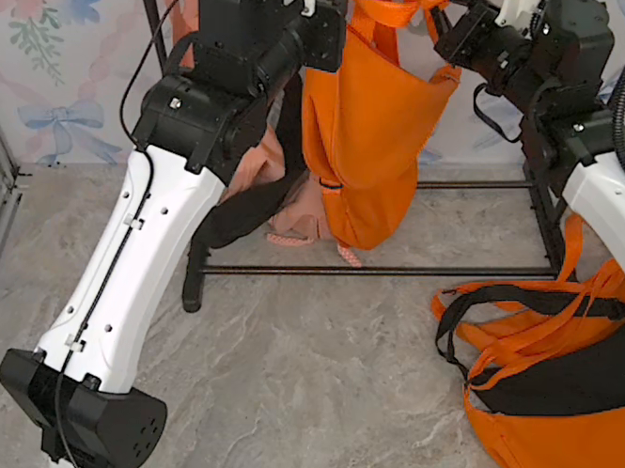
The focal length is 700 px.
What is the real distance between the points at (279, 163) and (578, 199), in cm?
43.3
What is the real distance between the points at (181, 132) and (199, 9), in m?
0.090
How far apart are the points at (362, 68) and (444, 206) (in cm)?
46.9
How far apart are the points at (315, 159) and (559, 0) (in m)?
0.307
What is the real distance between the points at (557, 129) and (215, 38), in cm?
32.9
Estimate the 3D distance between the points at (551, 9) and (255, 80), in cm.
28.8
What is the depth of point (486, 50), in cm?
72.3
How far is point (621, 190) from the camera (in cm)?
60.8
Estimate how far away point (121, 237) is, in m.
0.512
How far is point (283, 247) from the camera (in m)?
1.123
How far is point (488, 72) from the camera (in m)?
0.726
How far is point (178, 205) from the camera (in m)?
0.514
